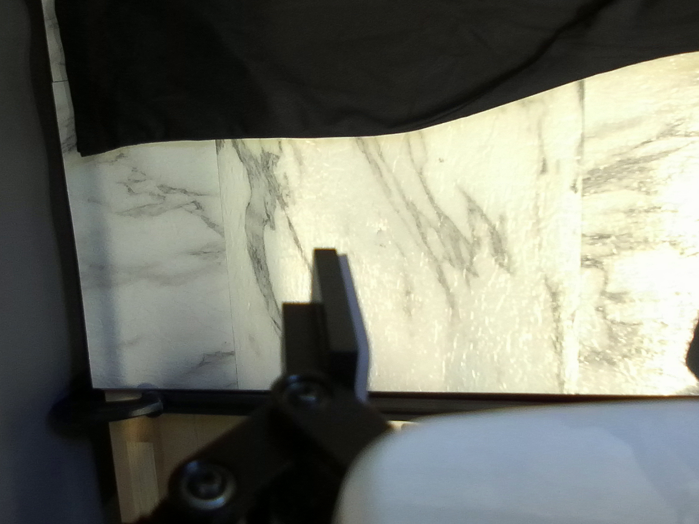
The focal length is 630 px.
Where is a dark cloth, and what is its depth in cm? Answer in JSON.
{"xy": [235, 44], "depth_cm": 54.5}
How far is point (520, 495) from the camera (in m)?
0.067
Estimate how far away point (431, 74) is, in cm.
51.6
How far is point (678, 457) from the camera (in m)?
0.071
